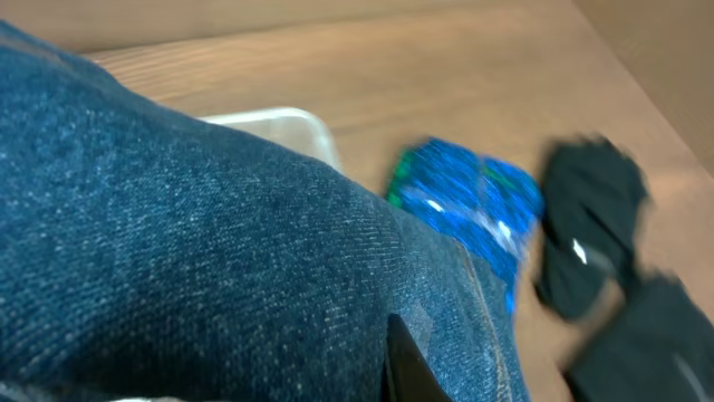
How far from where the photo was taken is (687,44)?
584 millimetres

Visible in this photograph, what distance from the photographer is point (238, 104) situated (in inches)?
16.05

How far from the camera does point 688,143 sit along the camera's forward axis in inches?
23.88

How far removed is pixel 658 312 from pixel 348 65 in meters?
0.495

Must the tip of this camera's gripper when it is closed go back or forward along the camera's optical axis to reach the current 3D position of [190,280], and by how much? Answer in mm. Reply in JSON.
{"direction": "back", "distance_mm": 18}

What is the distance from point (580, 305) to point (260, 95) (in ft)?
1.454

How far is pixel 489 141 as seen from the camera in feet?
1.603

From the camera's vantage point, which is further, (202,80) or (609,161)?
(609,161)

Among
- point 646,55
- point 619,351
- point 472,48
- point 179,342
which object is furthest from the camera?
point 646,55

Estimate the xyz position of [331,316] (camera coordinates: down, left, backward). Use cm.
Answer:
(2.6, 0.6, -8.1)

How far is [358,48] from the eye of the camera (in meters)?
0.489

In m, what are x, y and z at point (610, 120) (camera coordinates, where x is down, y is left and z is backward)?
(-0.132, -0.405, -0.576)

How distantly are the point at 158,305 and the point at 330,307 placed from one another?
0.036m

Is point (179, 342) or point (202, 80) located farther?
point (202, 80)

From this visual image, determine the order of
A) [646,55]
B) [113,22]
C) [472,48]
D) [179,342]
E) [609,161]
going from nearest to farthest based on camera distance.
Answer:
[179,342], [113,22], [609,161], [472,48], [646,55]

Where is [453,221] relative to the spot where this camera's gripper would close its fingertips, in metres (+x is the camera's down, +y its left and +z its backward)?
(-0.014, -0.096, -0.270)

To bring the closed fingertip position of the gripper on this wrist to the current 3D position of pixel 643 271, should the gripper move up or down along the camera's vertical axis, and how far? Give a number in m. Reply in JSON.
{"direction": "down", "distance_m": 0.058}

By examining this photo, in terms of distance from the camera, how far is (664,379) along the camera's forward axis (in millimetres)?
404

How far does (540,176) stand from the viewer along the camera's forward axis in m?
0.488

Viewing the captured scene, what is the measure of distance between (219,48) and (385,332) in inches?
17.54

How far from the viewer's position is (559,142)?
524 millimetres

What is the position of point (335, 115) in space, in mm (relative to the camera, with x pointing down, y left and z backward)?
(-104, 28, -436)

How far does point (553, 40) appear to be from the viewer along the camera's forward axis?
0.618 meters

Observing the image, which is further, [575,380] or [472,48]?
[472,48]

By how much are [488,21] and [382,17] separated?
0.627ft

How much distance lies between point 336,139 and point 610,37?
60.2cm

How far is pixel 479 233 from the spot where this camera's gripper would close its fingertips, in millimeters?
296
